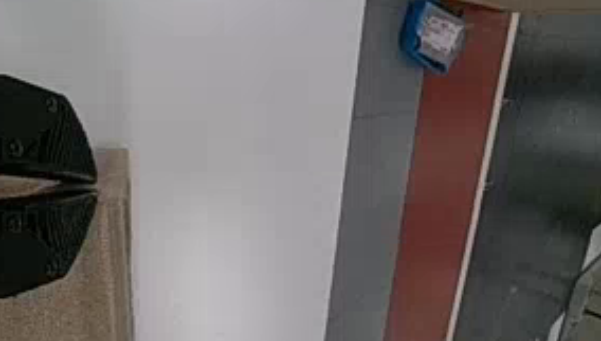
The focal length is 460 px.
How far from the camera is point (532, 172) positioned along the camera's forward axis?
11.937 feet

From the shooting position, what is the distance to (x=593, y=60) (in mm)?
4106

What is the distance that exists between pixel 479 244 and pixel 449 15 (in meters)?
1.776

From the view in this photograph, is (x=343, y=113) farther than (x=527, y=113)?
No

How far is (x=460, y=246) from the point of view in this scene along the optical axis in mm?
2906

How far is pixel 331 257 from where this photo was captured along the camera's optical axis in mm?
453

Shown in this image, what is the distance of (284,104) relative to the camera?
14.11 inches

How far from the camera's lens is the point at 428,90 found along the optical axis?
7.130 ft

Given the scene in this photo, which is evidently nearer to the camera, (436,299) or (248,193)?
(248,193)

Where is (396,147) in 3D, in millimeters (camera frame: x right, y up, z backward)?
(415, 101, -2078)

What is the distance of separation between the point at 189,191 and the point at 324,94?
5.82 inches

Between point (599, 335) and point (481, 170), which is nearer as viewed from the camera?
point (481, 170)

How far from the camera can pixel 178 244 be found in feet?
1.026

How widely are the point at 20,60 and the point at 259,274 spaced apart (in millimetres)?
242

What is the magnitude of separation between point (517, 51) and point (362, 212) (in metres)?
1.588

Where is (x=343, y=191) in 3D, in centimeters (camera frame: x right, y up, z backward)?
(16.6, -8.5, -185.3)

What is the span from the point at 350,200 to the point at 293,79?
61.69 inches

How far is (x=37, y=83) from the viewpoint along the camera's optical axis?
22.3 centimetres

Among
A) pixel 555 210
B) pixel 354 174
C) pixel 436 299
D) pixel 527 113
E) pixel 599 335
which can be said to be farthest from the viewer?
pixel 599 335

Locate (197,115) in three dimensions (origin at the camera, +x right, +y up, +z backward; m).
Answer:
(-0.069, 0.036, -0.300)

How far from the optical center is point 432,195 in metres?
2.455

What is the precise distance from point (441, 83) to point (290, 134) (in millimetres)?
2027

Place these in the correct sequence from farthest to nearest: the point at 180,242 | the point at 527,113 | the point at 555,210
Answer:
the point at 555,210 → the point at 527,113 → the point at 180,242
